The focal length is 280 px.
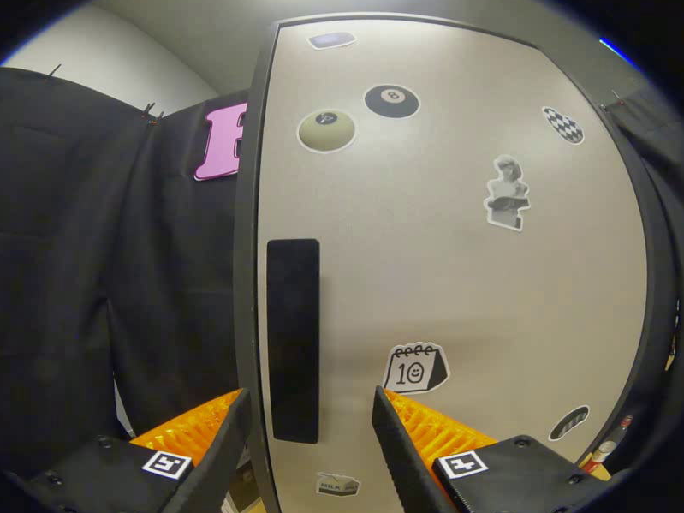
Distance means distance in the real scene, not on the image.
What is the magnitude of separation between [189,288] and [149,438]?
2.565ft

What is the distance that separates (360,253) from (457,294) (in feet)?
0.232

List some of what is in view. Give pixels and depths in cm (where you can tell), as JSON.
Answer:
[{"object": "long black handle", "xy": [294, 339], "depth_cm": 14.8}, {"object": "calendar sticker", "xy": [414, 368], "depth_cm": 17.0}, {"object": "small carton sticker", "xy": [337, 484], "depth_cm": 16.8}, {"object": "statue bust sticker", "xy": [508, 193], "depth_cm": 17.2}, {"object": "shoe cabinet door", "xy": [491, 305], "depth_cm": 16.7}, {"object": "checkered oval sticker", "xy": [563, 125]}]

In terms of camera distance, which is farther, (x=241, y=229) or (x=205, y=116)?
(x=205, y=116)

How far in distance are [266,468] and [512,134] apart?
0.386 metres

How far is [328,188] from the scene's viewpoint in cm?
18.8

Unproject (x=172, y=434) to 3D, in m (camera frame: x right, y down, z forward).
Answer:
(-0.064, 0.077, 0.071)

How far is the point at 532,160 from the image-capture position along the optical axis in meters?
0.170

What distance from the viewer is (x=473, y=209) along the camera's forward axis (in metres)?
0.174

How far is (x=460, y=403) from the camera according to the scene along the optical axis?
163 mm

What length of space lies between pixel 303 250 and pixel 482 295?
12.0cm

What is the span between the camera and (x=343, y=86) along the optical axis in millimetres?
196

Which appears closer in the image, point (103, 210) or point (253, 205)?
point (253, 205)

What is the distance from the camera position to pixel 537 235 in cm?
16.6

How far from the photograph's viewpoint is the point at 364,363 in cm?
17.5

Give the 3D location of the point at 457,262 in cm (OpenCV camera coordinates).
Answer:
(7.6, 0.3, 17.3)

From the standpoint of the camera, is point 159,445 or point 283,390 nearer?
point 159,445

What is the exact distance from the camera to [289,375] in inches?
5.75
